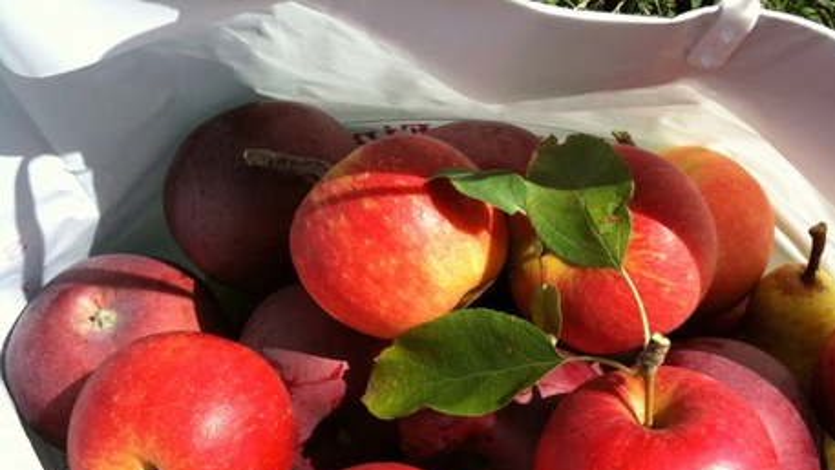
Is the apple with green leaf located at <395, 236>'s width under 0.03m? Reply YES or NO.
NO
Which is the far one, the apple with green leaf located at <395, 236> or the yellow pear located at <795, 309>? Reply in plain English.
I'd go with the yellow pear.
In this image, is the green leaf located at <459, 364> narrower than 0.06m? Reply YES or NO.
YES
Give me the range from the camera to the green leaf located at <459, 364>. Reply in plain English.
0.471m from the camera.
Measure the straight-line distance from the apple with green leaf located at <395, 236> to the yellow pear located at <795, 309>. Reply in plain English.
roughly 0.177m
